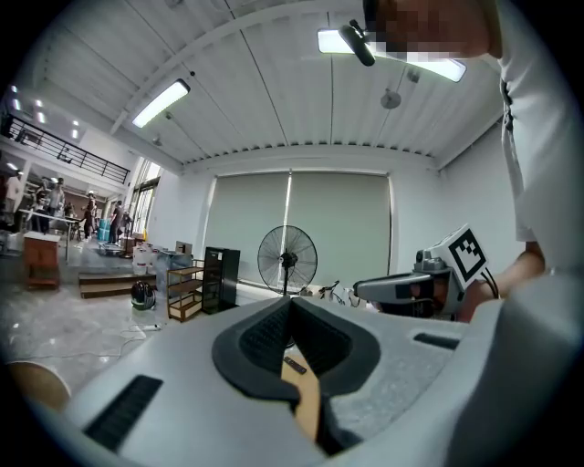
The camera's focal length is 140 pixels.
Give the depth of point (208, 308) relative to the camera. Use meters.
1.76

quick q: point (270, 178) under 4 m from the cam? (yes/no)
yes

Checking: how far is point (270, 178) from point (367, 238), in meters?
2.07

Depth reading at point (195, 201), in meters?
2.68

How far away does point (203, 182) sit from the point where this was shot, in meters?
2.72

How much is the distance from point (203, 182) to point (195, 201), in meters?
0.45

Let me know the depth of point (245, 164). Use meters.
2.54

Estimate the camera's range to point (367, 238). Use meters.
2.06

